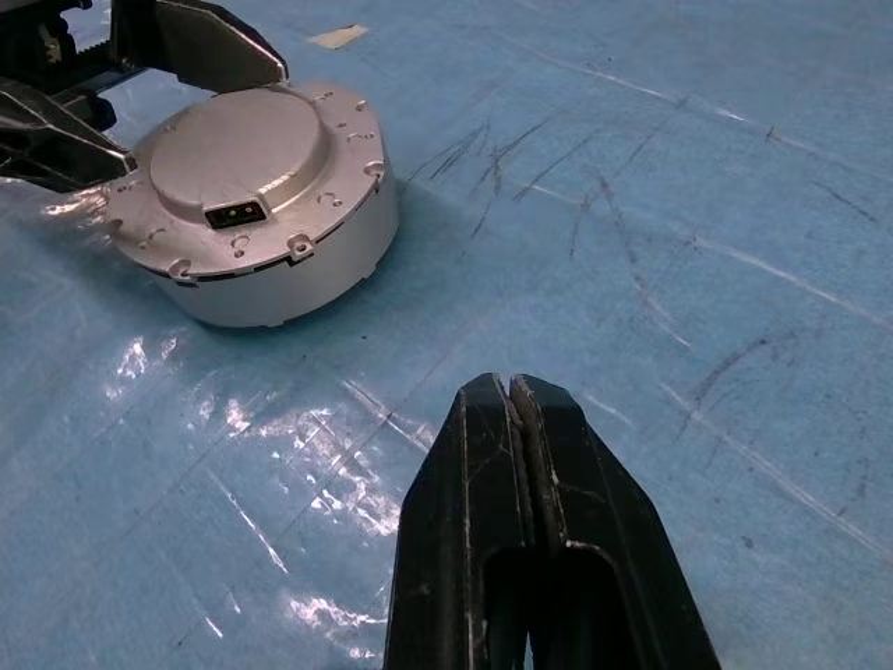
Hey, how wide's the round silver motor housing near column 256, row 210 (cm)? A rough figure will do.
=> 8cm
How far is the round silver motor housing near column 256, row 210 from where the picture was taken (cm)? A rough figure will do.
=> 16cm
